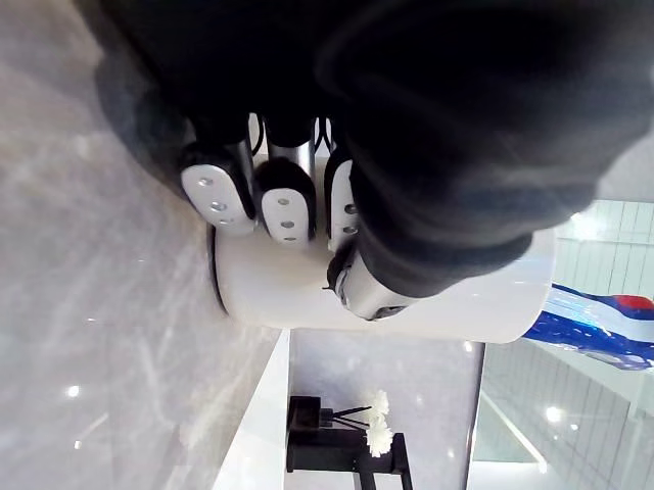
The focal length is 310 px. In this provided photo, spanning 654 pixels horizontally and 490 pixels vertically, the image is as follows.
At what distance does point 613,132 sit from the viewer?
0.043 meters

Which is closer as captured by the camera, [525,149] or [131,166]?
[525,149]

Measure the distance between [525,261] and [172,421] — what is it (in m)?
0.158

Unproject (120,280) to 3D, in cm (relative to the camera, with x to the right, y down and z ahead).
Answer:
(-5.6, 0.6, 8.0)

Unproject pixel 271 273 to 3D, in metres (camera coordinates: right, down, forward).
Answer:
(-0.031, 0.008, 0.147)

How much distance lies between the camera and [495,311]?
0.145 metres

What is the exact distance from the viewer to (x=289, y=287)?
0.147m

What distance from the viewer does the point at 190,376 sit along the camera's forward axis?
12.1 centimetres

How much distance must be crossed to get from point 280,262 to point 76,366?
3.49 inches

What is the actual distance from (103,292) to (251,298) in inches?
3.08

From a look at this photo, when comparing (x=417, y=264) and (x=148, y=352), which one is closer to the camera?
(x=417, y=264)

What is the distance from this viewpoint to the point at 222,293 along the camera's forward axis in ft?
0.491

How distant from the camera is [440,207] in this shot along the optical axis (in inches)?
2.09

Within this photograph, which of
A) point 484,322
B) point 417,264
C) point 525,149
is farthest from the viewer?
point 484,322

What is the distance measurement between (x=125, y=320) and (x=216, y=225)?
0.047m

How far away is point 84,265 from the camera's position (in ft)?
0.205

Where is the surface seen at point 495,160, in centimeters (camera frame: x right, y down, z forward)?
(2.5, -1.5, 4.7)

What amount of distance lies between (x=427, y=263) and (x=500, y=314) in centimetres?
10.2

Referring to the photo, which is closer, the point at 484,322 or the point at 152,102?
the point at 152,102

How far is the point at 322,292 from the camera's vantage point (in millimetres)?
146

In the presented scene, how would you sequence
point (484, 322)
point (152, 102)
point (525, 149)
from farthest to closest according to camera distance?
point (484, 322)
point (152, 102)
point (525, 149)

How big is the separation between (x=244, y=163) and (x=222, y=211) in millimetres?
20

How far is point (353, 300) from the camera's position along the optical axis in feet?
0.378
